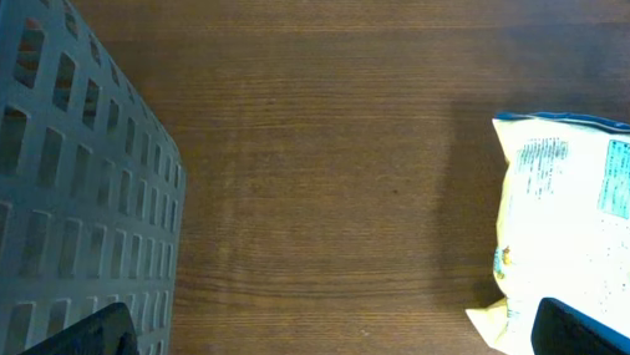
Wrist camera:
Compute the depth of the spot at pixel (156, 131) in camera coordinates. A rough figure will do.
0.31m.
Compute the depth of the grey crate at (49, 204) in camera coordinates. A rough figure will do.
0.18m.
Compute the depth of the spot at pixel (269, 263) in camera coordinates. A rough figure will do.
0.38m.
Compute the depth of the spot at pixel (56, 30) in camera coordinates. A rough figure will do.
0.18m.
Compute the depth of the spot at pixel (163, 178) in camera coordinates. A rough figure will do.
0.33m.
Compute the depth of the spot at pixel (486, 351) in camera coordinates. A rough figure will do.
0.34m.
